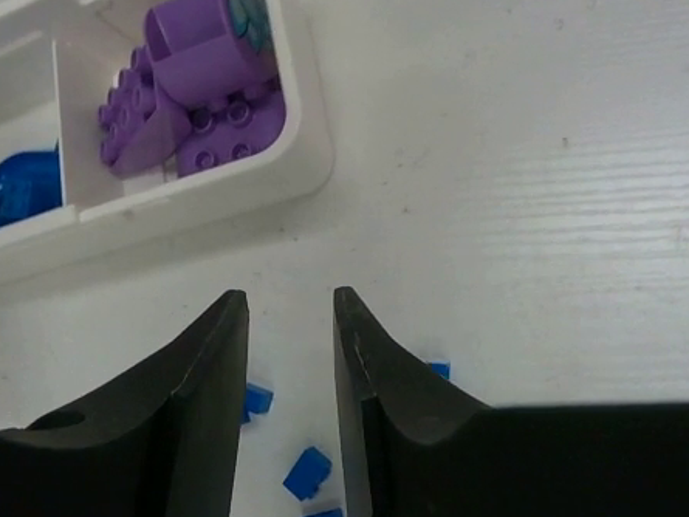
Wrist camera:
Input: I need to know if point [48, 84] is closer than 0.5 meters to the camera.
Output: Yep.
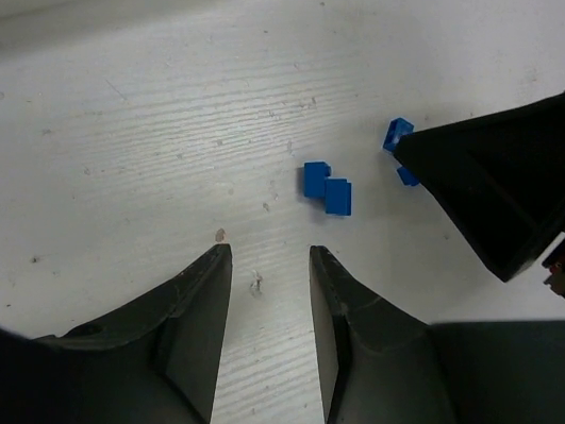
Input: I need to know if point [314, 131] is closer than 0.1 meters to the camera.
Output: Nope.
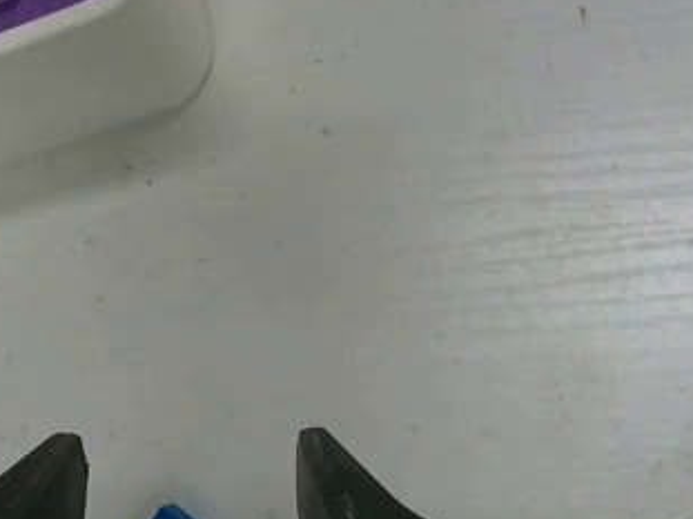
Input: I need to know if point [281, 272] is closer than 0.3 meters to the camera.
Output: Yep.
